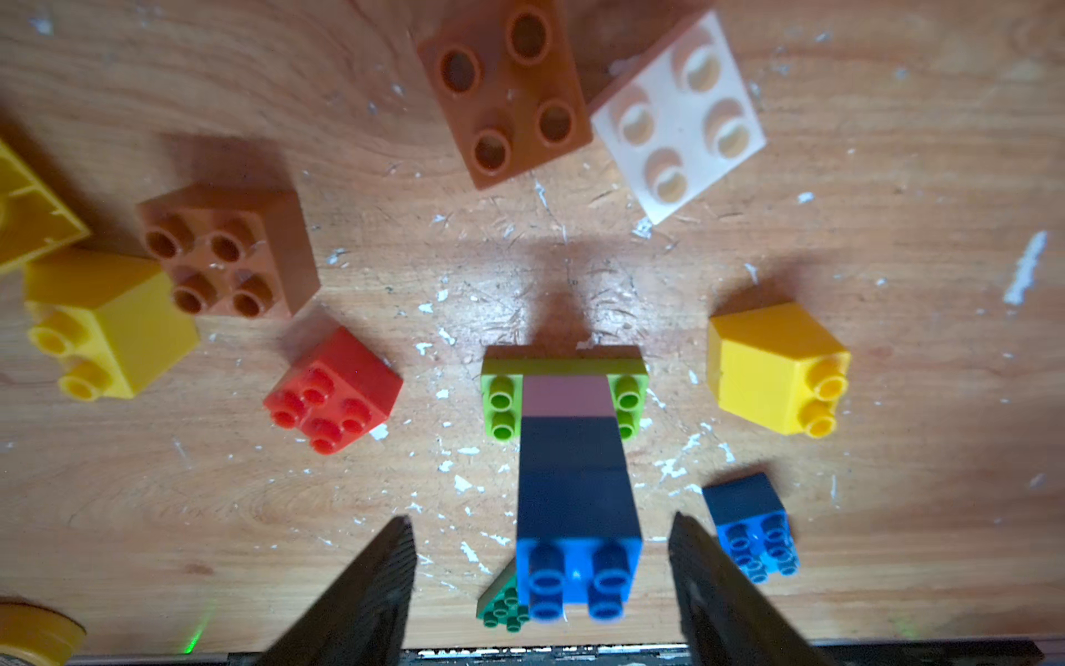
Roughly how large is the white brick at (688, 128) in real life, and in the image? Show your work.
Real size ≈ 3.2 cm
Opposite edges: (648, 61), (719, 178)
Size in pixels = √((719 − 648)² + (178 − 61)²) = 137 px
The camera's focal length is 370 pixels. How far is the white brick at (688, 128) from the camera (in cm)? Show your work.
Depth = focal length × real size / size in pixels = 370 × 3.2 / 137 = 8.6 cm
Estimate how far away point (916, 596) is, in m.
0.260
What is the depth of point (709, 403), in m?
0.162
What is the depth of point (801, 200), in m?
0.118
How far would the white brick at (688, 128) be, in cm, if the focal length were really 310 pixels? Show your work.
Depth = focal length × real size / size in pixels = 310 × 3.2 / 137 = 7.2 cm
